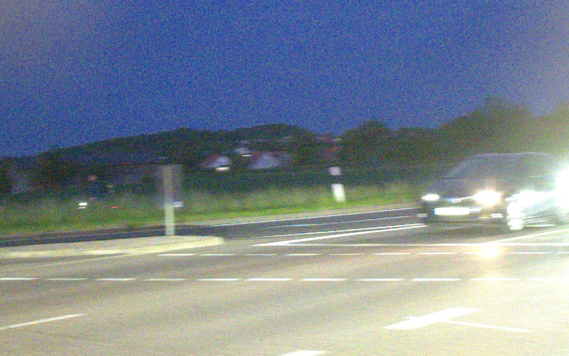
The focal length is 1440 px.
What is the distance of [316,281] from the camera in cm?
1731

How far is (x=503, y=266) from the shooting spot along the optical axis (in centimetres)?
1872

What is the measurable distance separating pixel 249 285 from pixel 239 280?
65cm

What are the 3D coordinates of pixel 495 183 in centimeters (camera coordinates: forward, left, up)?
(2610, -385, -10)

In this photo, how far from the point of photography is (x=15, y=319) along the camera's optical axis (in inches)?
563

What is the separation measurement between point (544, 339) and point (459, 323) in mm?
1375

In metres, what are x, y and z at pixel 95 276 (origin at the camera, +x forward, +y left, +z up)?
(18.67, 2.45, -1.27)

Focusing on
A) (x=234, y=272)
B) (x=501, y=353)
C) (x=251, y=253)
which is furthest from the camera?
(x=251, y=253)

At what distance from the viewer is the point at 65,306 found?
1541 centimetres

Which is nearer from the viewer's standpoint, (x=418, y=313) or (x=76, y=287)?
(x=418, y=313)

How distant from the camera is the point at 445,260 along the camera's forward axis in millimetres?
19745

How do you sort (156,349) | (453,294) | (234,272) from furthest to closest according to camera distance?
1. (234,272)
2. (453,294)
3. (156,349)

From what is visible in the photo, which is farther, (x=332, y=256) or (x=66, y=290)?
(x=332, y=256)

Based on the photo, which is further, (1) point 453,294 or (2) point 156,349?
(1) point 453,294

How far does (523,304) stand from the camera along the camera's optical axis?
14.3m

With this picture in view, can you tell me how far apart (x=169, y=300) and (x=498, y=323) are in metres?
4.39

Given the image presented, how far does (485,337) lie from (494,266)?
6870mm

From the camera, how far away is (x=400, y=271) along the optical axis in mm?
18515

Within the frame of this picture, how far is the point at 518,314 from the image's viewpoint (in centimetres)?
1349

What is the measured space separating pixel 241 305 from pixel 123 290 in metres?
2.09

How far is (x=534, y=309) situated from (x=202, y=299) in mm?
3829

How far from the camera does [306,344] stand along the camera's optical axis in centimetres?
1191

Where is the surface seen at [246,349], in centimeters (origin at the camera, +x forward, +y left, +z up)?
(1175, 31, -139)
